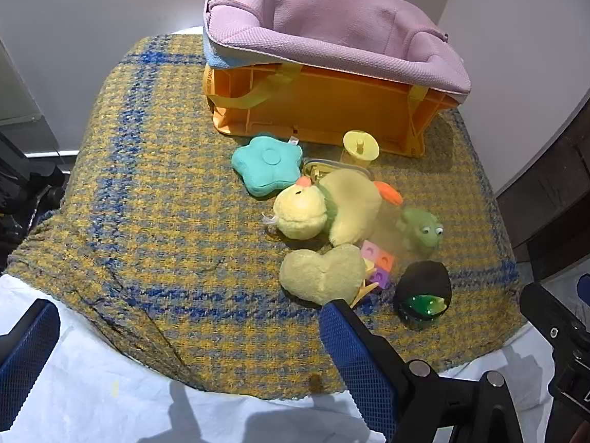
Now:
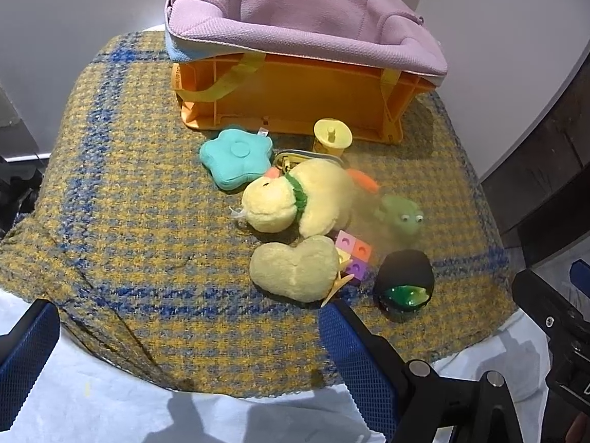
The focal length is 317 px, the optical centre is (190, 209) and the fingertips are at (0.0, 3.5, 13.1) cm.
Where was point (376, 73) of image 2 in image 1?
[404, 89]
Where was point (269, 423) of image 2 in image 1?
[289, 424]
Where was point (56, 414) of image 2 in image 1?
[83, 414]
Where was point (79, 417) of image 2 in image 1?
[106, 416]
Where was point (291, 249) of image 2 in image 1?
[320, 256]
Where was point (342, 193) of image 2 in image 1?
[369, 204]
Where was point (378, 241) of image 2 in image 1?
[400, 251]
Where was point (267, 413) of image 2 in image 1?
[287, 415]
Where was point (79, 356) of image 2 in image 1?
[109, 356]
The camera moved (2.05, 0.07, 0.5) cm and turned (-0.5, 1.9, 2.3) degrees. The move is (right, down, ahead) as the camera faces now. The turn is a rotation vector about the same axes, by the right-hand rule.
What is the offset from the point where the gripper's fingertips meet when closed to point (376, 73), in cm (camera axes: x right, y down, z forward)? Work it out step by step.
Match in image 1: (404, 89)
Lens distortion: too large to triangulate
Depth ≈ 24.3 cm
Right of the camera ≈ 17.6 cm
Down from the camera ≈ -12.9 cm
Offset = (right, down, depth) - fingertips = (17.6, -12.9, 24.3) - (0.0, 3.5, 13.1) = (17.6, -16.4, 11.2) cm
Would closing now pinch that exact spot? no
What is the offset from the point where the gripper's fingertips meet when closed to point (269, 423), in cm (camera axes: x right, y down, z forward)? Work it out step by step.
Match in image 1: (289, 424)
Lens distortion: too large to triangulate
Depth ≈ 20.6 cm
Right of the camera ≈ 6.3 cm
Down from the camera ≈ 17.1 cm
Offset = (right, down, depth) - fingertips = (6.3, 17.1, 20.6) - (0.0, 3.5, 13.1) = (6.3, 13.6, 7.5) cm
Would closing now pinch that exact spot? no
